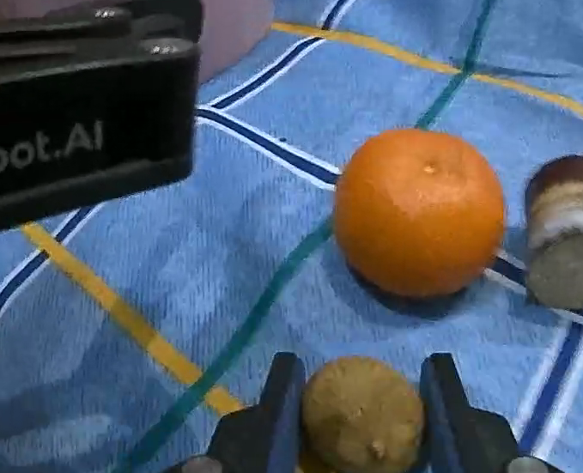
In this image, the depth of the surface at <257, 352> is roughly 13.8 cm.
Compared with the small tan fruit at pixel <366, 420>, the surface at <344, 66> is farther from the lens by 11.6 cm.
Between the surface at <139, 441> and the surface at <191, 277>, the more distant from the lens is the surface at <191, 277>.
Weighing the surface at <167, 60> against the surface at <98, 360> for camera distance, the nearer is the surface at <167, 60>.
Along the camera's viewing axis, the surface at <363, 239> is 12.8 cm out.
